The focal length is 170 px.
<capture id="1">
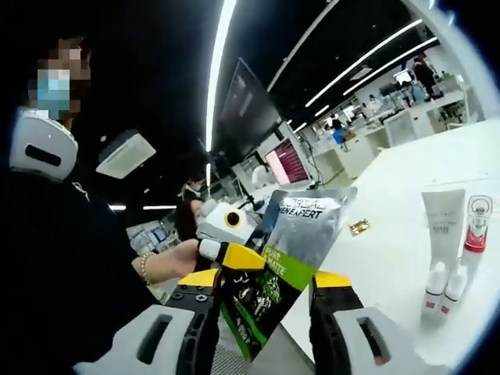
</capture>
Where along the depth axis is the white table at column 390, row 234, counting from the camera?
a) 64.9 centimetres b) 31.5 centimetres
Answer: b
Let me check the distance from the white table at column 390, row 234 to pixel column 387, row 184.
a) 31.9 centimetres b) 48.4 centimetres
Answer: a
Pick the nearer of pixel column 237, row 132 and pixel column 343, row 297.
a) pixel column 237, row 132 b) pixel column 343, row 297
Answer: b
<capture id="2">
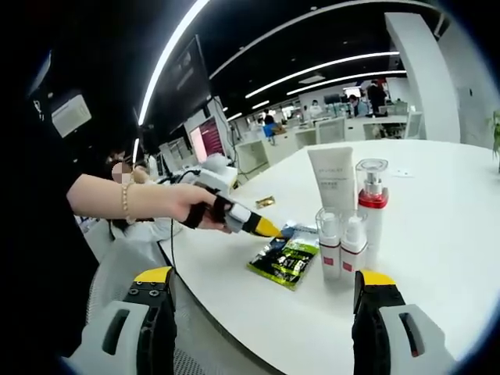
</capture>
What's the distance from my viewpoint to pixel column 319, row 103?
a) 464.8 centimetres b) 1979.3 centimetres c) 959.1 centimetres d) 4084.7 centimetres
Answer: a
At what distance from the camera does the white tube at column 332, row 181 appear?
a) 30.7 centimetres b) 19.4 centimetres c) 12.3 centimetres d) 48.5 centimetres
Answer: b
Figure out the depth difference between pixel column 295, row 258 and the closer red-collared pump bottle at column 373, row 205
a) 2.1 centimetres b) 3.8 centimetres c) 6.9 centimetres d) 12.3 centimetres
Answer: d
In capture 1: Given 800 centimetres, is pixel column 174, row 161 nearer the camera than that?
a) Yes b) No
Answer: a
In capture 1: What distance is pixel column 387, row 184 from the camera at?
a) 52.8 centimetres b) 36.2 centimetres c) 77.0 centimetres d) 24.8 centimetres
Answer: a
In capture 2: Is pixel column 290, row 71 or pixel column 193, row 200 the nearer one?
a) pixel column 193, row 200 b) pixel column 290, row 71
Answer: a
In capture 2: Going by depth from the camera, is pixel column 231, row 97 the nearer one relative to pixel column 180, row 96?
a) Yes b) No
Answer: b
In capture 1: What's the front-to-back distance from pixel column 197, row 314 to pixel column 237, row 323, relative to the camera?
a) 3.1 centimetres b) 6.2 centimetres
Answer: b
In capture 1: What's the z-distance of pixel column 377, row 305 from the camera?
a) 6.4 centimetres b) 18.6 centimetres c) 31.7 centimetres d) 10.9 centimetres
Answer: b
